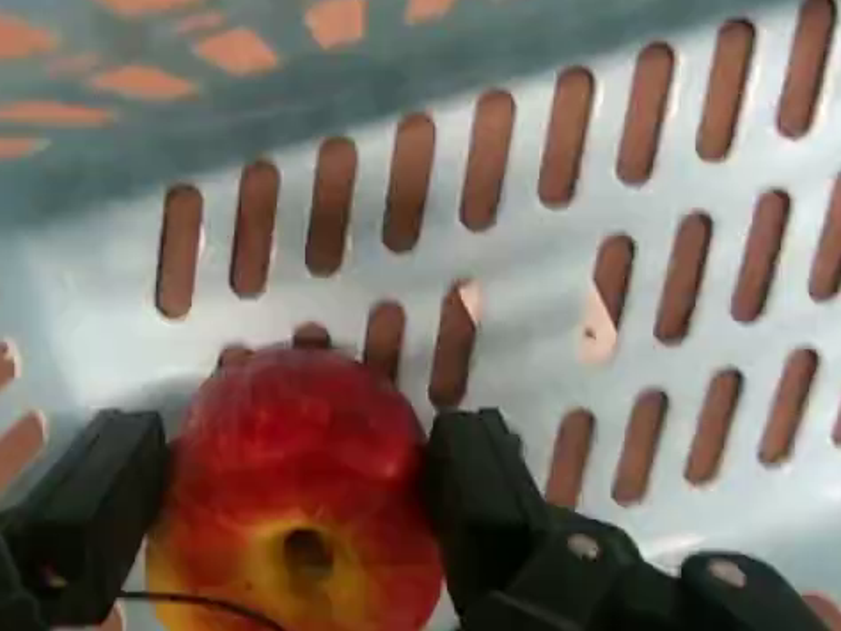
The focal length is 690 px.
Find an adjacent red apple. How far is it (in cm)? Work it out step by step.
Position in the image: (291, 521)
Edge pixels: (176, 455), (425, 521)
Apparent size = √((425 − 176)² + (521 − 455)²) = 258 px
Physical size ≈ 4.9 cm
Depth = focal length × physical size ÷ apparent size = 690 × 4.9 ÷ 258 = 13.1 cm
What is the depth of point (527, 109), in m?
0.18
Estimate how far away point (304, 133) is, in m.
0.18
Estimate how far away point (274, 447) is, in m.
0.12
